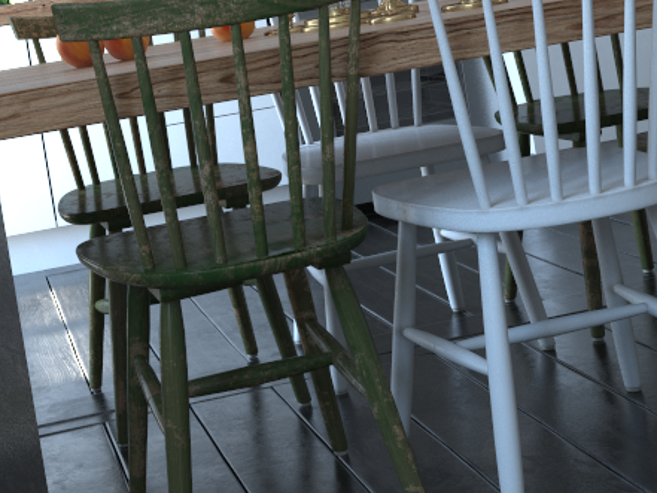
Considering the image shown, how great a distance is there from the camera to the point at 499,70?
6.03ft

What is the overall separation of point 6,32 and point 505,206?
2.58 m

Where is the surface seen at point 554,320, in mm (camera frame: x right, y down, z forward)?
(354, 112, 2172)

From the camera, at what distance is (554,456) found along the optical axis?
7.21ft

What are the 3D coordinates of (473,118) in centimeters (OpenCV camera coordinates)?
(48, -43, 441)

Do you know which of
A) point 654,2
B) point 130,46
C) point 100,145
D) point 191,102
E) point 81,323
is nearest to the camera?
point 191,102

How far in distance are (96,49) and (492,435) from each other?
1.03 m

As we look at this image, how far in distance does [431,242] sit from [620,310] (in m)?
1.71

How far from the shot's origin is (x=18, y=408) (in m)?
1.94

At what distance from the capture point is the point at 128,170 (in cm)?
176

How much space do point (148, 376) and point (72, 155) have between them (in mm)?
826

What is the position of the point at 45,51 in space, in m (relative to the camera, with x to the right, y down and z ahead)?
(-0.91, -0.62, 4.12)

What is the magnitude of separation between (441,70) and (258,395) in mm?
1944

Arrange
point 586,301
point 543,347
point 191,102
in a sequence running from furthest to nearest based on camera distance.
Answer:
point 586,301, point 543,347, point 191,102

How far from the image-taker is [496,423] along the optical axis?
1965 mm

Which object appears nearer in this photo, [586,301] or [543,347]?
[543,347]

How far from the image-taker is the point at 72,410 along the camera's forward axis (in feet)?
9.00

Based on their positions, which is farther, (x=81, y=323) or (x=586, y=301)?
(x=81, y=323)

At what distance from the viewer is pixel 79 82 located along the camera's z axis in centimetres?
174

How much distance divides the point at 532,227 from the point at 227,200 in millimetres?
776

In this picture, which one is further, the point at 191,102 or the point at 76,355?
the point at 76,355

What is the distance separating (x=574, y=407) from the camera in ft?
7.90

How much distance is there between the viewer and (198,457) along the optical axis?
2.39 metres
